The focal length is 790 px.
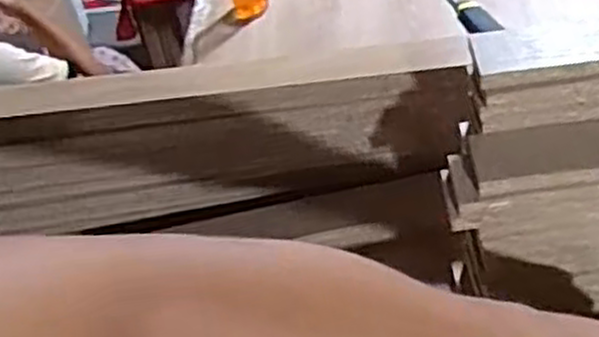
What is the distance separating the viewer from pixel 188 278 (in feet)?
1.300

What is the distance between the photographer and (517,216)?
2.072ft

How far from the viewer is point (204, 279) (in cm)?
40.2

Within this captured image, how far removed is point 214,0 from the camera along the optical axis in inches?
49.46

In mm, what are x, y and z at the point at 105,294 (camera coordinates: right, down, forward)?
(-82, 53, 367)

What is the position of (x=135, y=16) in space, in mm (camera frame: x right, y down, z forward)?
(-504, -476, 2527)

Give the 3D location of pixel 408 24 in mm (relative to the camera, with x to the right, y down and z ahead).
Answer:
(163, -216, 1173)

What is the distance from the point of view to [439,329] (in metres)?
0.465

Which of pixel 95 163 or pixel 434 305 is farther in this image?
pixel 95 163

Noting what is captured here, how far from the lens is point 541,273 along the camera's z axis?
0.684 meters

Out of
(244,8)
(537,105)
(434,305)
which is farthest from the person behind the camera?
(244,8)

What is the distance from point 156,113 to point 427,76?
28.5 centimetres

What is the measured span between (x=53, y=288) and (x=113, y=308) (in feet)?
0.114

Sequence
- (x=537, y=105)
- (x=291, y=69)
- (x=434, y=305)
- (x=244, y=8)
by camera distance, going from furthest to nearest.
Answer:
(x=244, y=8)
(x=291, y=69)
(x=537, y=105)
(x=434, y=305)

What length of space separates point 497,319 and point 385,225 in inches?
14.75

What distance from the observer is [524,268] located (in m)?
0.680

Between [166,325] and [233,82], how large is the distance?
461 mm

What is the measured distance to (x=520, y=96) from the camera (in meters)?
0.620

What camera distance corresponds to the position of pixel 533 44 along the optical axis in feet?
2.046

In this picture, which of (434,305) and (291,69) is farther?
(291,69)

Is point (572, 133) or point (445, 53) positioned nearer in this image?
point (572, 133)

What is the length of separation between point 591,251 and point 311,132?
0.335m

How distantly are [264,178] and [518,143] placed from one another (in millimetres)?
337
